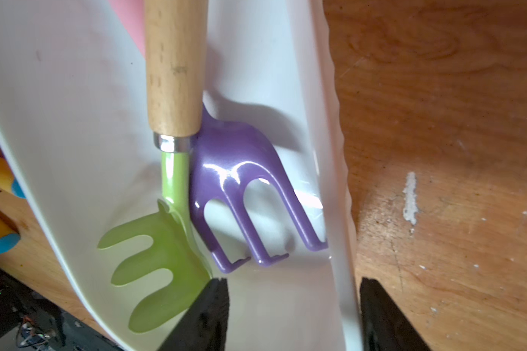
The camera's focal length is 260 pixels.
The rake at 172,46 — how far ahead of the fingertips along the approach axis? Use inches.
1.7
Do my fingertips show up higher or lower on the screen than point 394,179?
lower
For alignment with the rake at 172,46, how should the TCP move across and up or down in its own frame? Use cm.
left 5.0, up 7.8
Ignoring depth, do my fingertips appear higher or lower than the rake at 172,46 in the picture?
lower
